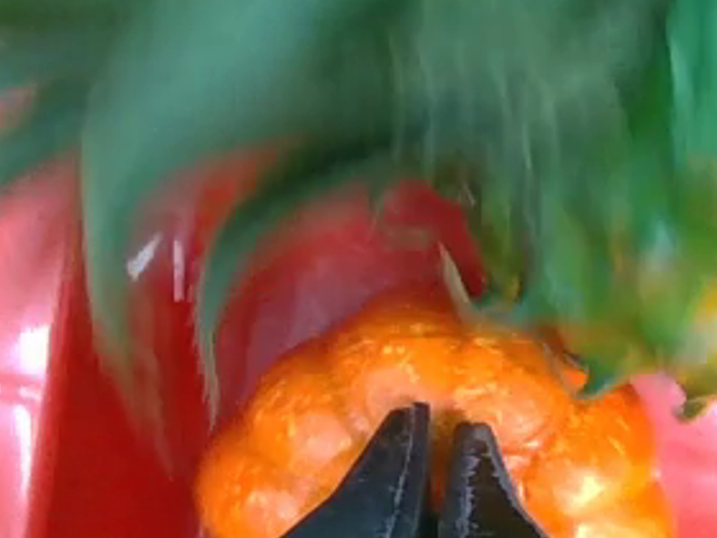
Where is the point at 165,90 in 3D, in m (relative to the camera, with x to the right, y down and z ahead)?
(-0.022, -0.020, 0.118)

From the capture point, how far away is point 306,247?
212mm

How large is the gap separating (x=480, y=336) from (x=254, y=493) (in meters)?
0.041

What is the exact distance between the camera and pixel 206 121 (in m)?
0.119

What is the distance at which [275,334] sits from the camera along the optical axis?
0.697 ft

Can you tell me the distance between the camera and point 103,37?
0.128 metres

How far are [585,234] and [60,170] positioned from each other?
0.068 metres

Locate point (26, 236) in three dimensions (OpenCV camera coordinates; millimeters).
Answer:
(-43, -4, 138)

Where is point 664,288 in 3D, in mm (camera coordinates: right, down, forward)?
(36, 2, 112)

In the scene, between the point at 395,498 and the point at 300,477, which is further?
the point at 300,477

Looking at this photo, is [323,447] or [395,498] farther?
[323,447]

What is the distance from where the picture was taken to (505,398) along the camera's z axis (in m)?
0.149

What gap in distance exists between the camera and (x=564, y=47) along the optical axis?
0.109 meters

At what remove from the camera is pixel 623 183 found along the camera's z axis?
0.364 ft

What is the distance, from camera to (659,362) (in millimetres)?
123

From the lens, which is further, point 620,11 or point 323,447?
point 323,447

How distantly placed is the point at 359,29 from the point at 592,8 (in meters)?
0.026

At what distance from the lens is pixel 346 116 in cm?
12.3

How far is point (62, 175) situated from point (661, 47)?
0.078m

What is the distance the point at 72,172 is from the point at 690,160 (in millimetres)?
78

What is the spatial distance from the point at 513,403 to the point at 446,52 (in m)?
0.059
